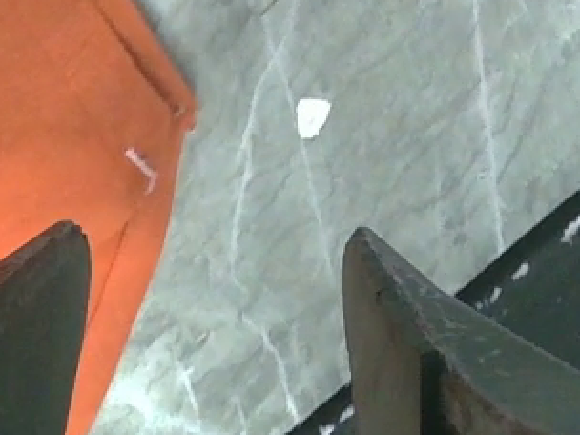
> Please compare the spot at (155, 367) and the spot at (21, 212) and say which is nearer to the camera.
The spot at (21, 212)
> The spot at (63, 92) is how far from the camera in cm?
~17.1 cm
> Which is nearest the camera out of the spot at (571, 319) and the spot at (218, 155)?
The spot at (218, 155)
> Which is nearest the camera out of the spot at (121, 239) and the spot at (533, 254)?
The spot at (121, 239)
> Please give distance of the spot at (155, 367) from the spot at (121, 239). Answer in cm.
~4.0 cm
> If I drew a straight line from the spot at (21, 212) to the spot at (571, 319), how long would it be in cm?
~16.7 cm
